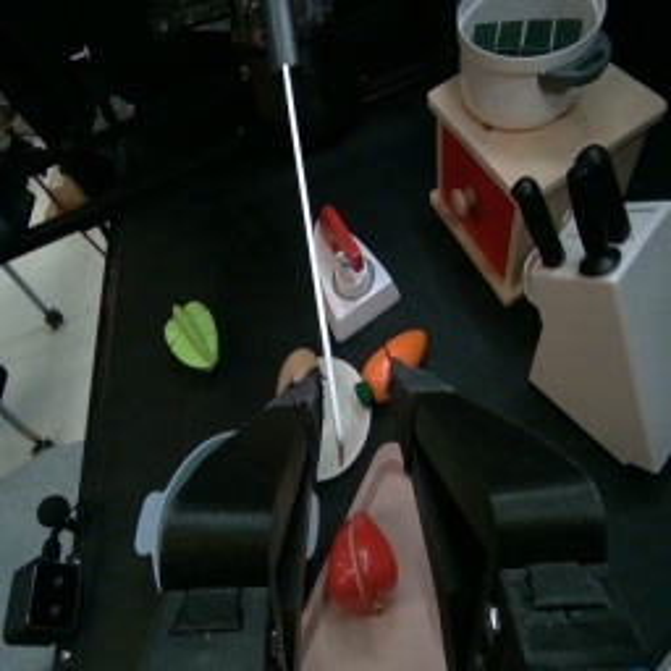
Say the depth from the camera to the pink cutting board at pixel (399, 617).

Roughly 12.4 in.

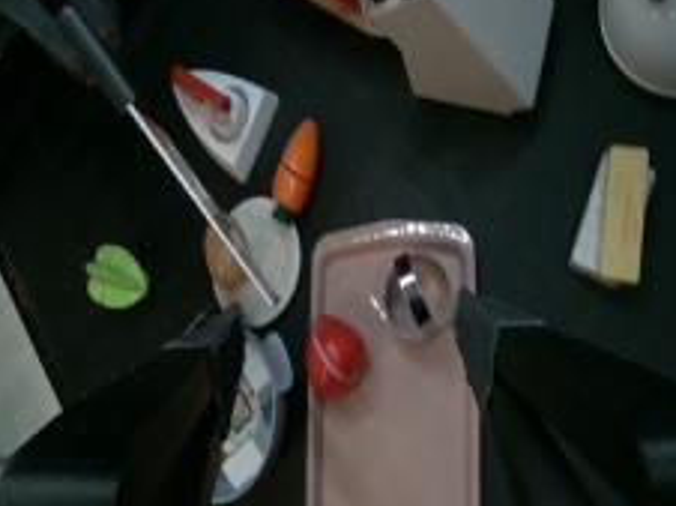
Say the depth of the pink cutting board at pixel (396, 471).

Roughly 15.8 in.

